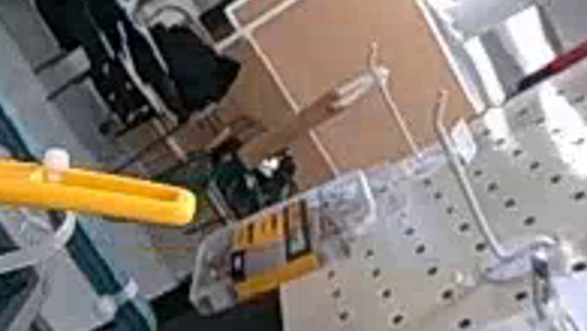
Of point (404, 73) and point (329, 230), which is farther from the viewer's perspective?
point (404, 73)

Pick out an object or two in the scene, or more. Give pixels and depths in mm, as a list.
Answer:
- white-edged tan panel (344,40): 3449 mm

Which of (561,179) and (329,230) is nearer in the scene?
(329,230)

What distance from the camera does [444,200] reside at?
46.3 cm

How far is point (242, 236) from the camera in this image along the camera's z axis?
0.356 metres

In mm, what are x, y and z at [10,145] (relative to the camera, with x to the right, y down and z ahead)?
(-104, -7, 228)

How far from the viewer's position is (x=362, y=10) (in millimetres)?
3420

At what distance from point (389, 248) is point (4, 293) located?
0.837 ft

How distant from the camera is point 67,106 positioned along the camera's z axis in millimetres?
3442

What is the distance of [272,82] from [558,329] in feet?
10.972

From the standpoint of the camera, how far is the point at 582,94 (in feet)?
1.617

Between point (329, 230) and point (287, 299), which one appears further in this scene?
point (287, 299)

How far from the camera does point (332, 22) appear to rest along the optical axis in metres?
3.415

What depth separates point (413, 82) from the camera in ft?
11.701

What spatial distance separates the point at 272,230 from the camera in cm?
34.7

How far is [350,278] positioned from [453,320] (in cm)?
10.1

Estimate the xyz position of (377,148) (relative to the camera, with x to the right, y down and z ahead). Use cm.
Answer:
(44.4, -9.0, 371.9)

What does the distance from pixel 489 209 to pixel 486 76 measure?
16.551 ft
